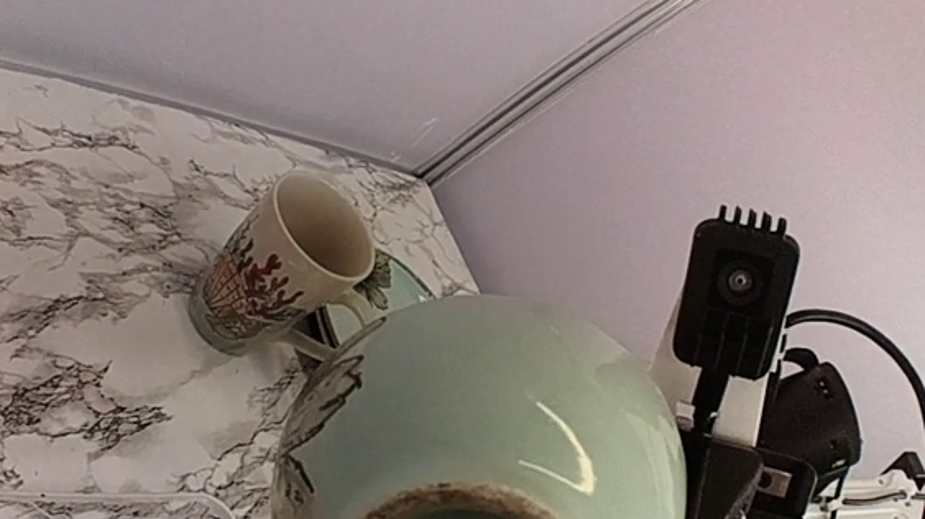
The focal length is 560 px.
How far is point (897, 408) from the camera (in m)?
0.570
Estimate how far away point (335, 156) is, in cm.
71.4
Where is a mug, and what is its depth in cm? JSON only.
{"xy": [296, 257], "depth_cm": 34.1}
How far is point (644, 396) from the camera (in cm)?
12.8
